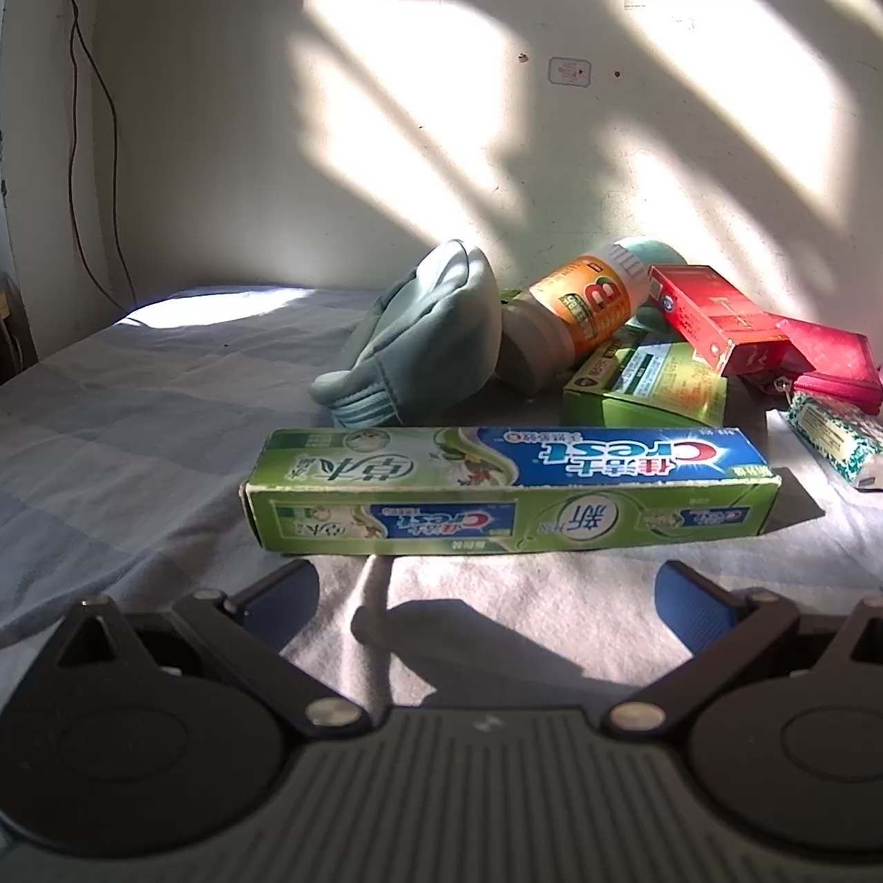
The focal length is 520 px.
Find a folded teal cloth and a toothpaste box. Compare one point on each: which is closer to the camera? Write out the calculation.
Folded teal cloth: at (422, 339), depth ≈ 19.9 cm
Toothpaste box: at (508, 488), depth ≈ 17.2 cm
Compare the depths: 17.2 < 19.9
Closer to the camera: toothpaste box
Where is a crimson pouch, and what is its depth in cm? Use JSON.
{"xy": [837, 363], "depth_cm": 28.9}
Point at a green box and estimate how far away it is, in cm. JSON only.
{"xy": [647, 377], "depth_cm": 25.6}
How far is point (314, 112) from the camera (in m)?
0.39
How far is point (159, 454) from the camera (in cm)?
23.3
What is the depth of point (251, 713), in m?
0.06
